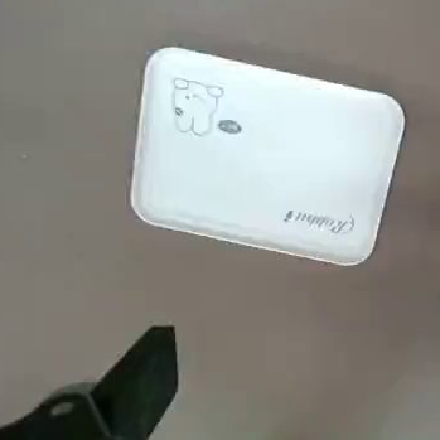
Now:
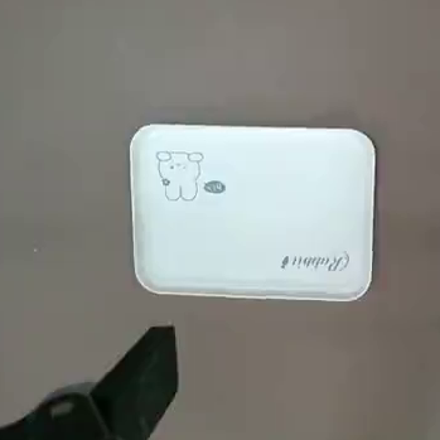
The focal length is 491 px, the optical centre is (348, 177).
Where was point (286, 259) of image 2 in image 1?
[290, 213]
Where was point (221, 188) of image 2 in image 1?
[236, 129]
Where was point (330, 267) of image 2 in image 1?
[334, 230]
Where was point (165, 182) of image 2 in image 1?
[178, 111]
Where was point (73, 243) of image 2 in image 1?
[68, 157]
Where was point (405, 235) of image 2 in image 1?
[415, 211]
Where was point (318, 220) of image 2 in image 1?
[331, 180]
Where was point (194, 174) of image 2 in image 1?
[210, 109]
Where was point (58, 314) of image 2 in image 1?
[41, 227]
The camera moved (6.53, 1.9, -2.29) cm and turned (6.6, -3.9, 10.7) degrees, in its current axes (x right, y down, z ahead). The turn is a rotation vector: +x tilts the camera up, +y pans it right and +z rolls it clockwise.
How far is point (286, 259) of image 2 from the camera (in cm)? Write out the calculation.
Match in image 1: (290, 213)
Lens distortion: small
Without the rotation = (290, 213) rotated by (-6.6, 3.9, -10.7) degrees = (336, 277)
Disparity in x = 336 − 286 = 50 px
Pixels from centre = 336 − 348 = -12 px
Depth = (focal length × move right − pixels from centre × move ahead) ÷ disparity = (491 × 6.53 − (-12) × (-2.29)) ÷ 50 = (3206.23 − 27.48) ÷ 50 = 3178.75 ÷ 50 = 63.6 cm
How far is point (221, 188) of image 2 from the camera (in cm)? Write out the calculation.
Match in image 1: (236, 129)
Lens distortion: small
Without the rotation = (236, 129) rotated by (-6.6, 3.9, -10.7) degrees = (269, 204)
Disparity in x = 269 − 221 = 48 px
Pixels from centre = 269 − 348 = -79 px
Depth = (focal length × move right − pixels from centre × move ahead) ÷ disparity = (491 × 6.53 − (-79) × (-2.29)) ÷ 48 = (3206.23 − 180.91) ÷ 48 = 3025.32 ÷ 48 = 63.0 cm
